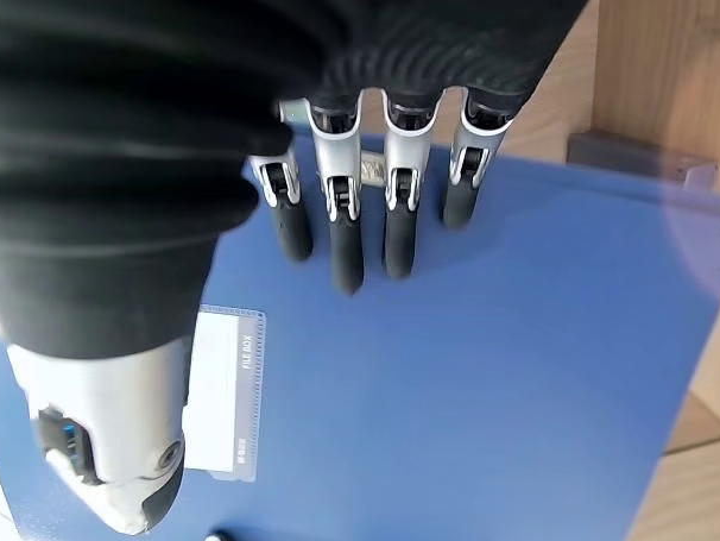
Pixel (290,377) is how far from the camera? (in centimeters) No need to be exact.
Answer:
~18 centimetres.
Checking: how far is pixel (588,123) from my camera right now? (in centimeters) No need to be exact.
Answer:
~60 centimetres.
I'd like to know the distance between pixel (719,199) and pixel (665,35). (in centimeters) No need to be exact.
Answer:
~40 centimetres.
